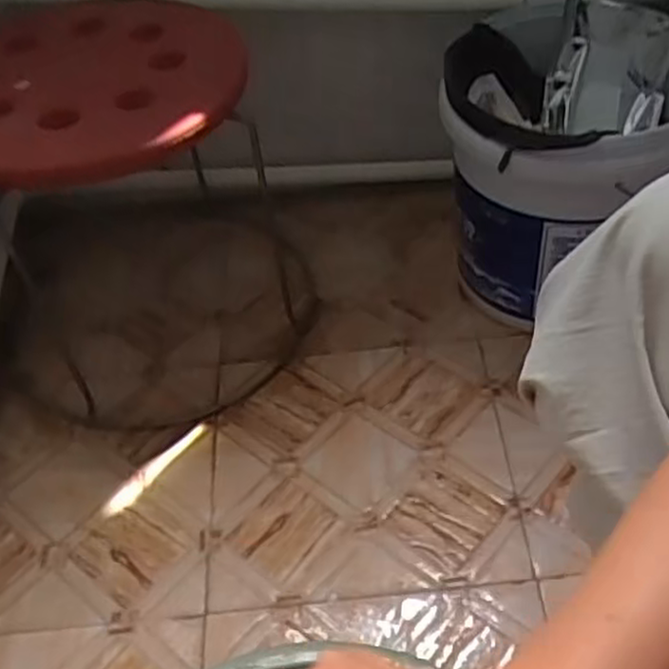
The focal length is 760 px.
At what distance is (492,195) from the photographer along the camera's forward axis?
0.736m

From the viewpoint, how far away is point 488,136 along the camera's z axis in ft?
2.247

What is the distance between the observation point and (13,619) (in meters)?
0.671

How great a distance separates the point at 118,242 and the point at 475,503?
0.560 m

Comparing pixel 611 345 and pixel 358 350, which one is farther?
pixel 358 350

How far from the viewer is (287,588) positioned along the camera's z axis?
674 millimetres

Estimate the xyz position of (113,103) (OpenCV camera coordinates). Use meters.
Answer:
(-0.182, -0.191, 0.656)

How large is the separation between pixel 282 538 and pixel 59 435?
267 mm

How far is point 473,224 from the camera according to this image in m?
0.797

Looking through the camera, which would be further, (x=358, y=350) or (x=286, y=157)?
(x=286, y=157)

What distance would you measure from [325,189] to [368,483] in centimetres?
42.2

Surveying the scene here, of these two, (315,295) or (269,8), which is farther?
(315,295)

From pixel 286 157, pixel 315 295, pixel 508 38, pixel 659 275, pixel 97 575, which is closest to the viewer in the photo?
pixel 659 275

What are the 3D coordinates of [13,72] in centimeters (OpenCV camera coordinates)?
(-29.9, -24.3, 74.7)

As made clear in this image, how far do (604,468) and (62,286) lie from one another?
79.1cm

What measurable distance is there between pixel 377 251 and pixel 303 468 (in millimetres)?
302

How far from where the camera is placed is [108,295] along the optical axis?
1.001 meters

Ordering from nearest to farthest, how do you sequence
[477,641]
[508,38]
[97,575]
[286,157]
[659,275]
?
[659,275] → [477,641] → [97,575] → [508,38] → [286,157]

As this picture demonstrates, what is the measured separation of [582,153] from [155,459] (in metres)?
0.502

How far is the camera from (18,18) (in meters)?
0.778

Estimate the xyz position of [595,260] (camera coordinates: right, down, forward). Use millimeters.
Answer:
(127, -36, 367)

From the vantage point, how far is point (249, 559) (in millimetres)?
698

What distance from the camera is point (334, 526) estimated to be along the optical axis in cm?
71.1
